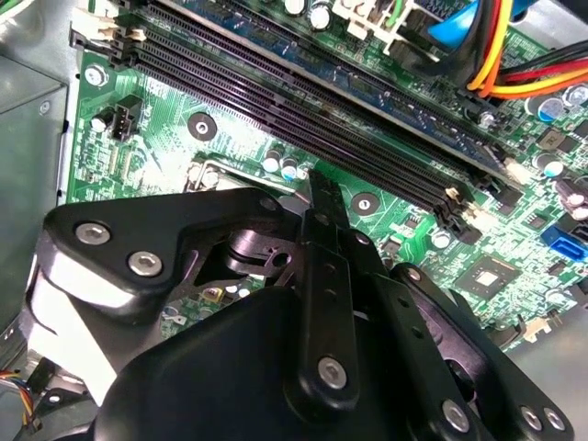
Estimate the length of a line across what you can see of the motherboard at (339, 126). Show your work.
Real span ≈ 18.8 cm
Edge pixels: (74, 37), (580, 207)
Span in the image = √((580 - 74)² + (207 - 37)²) = 534 px
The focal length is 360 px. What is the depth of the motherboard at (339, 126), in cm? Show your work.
Depth = focal length · real span / span in the image = 360 · 18.8 / 534 = 12.7 cm
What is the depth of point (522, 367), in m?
0.200
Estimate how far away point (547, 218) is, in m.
0.151
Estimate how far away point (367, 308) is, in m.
0.097
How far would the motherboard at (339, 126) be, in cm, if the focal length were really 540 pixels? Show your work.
Depth = focal length · real span / span in the image = 540 · 18.8 / 534 = 19.0 cm
